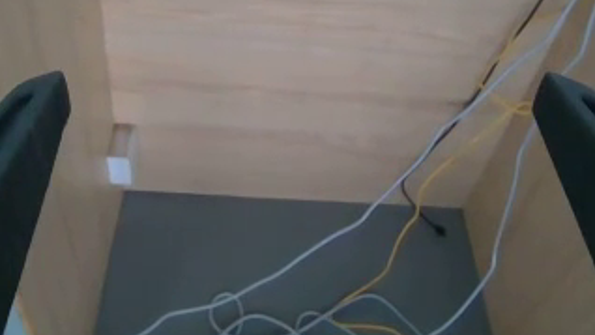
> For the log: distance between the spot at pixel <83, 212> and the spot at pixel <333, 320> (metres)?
0.499
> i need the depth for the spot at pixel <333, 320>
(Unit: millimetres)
1183
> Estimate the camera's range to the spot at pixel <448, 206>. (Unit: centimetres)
135.1
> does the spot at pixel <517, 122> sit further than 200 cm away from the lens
no
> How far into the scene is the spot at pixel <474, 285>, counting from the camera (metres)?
1.265
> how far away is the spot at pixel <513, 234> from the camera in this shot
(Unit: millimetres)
1150
